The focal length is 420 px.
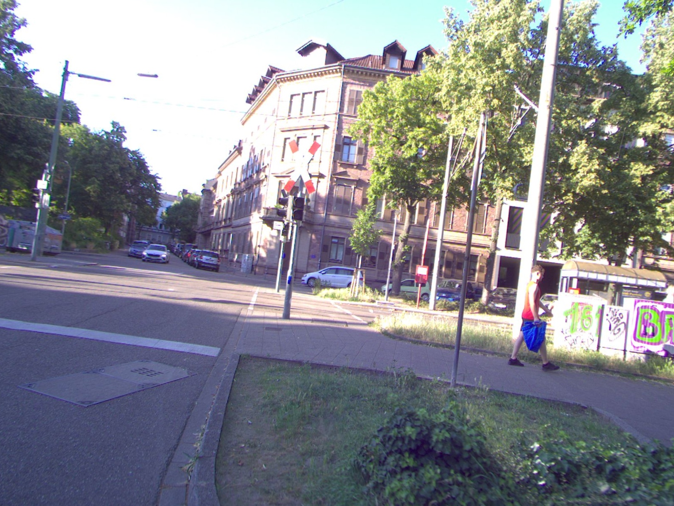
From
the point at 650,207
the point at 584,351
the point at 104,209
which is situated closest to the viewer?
the point at 584,351

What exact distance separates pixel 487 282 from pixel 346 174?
16618mm

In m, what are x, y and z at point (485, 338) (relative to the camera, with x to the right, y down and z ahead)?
(3.29, 1.81, 8.96)

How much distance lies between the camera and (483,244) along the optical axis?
106 ft

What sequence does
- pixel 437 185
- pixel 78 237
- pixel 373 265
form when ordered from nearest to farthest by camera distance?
pixel 437 185
pixel 373 265
pixel 78 237

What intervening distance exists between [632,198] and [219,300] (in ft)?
55.7

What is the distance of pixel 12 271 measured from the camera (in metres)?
13.5

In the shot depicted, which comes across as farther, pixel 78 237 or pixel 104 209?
pixel 104 209

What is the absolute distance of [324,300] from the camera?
1752 centimetres

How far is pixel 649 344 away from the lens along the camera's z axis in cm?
832

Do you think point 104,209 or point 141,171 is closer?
point 104,209

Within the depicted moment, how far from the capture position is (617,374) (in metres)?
7.71

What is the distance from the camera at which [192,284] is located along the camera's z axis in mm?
17169

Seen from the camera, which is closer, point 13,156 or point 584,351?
point 584,351

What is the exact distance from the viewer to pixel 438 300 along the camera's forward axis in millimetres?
20424

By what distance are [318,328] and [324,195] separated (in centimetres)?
2471

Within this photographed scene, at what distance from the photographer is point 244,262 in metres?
38.4

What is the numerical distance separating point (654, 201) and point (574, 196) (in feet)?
11.6

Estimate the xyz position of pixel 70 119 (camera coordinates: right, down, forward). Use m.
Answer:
(-40.72, -19.65, 66.91)

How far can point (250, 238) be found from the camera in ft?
132

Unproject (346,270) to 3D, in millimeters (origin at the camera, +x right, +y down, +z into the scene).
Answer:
(731, 1226, 30160)

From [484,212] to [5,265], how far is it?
96.3ft

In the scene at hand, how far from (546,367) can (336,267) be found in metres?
22.2
